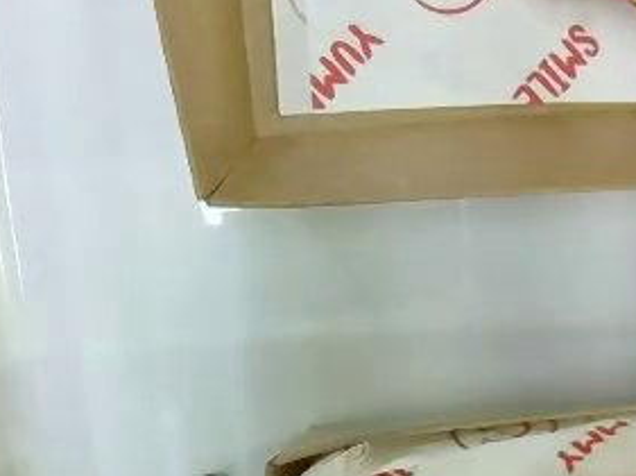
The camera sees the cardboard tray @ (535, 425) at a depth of 5.6 in.
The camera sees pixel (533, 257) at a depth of 6.1 in.
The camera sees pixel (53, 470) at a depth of 6.0 in.
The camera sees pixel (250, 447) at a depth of 6.2 in.
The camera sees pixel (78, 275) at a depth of 5.8 in.
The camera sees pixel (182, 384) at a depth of 6.0 in.
